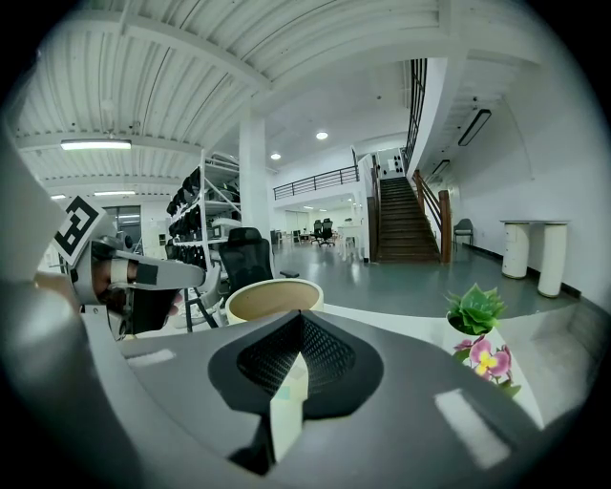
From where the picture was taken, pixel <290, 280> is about 1 foot away.
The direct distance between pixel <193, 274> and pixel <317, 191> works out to 20 feet.
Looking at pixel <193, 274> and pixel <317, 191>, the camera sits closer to pixel <193, 274>.
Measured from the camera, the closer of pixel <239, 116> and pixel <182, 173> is pixel <239, 116>.
